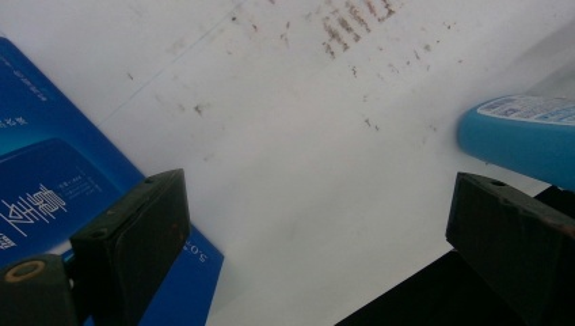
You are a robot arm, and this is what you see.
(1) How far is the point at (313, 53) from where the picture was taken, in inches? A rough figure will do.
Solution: 10 inches
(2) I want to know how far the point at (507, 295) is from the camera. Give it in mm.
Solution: 72 millimetres
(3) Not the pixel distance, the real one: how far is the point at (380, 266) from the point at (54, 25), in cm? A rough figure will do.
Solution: 35 centimetres
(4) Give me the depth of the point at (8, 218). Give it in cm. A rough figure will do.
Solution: 14 centimetres
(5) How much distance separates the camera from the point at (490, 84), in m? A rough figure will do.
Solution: 0.26 metres
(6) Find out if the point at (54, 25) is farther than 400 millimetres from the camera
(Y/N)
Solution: N
